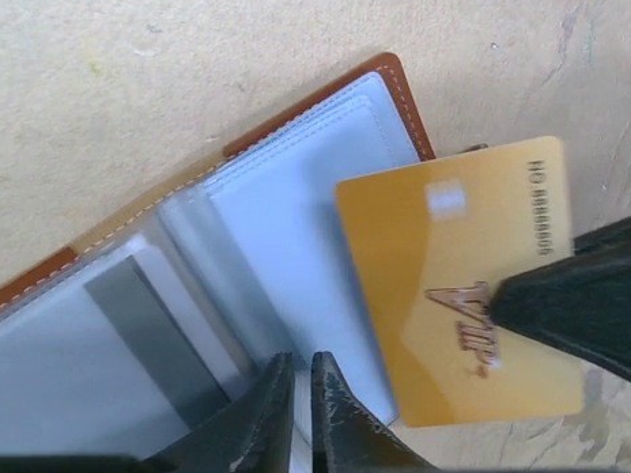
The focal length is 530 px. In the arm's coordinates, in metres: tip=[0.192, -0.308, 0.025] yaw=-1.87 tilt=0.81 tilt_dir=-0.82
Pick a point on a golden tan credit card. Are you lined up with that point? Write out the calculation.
Golden tan credit card: pixel (441, 230)
Where the gripper would land, going straight down: (285, 352)
Offset right in the image ≈ 0.026 m
Offset up in the image ≈ 0.038 m
Image right, in the arm's axes = (cos(yaw), sin(yaw)) = (cos(-1.87), sin(-1.87)) = (-0.295, -0.956)
Image up, in the arm's axes = (-sin(yaw), cos(yaw)) = (0.956, -0.295)
Move = offset right × image right + offset up × image up = 0.026 × (-0.295, -0.956) + 0.038 × (0.956, -0.295) = (0.029, -0.036) m
Goal = tip + move = (0.192, -0.308) + (0.029, -0.036) = (0.221, -0.344) m
Distance to move = √(0.029² + (-0.036)²) = 0.046 m
Lined up (within 0.02 m)? 0.046 ≥ 0.02, so no
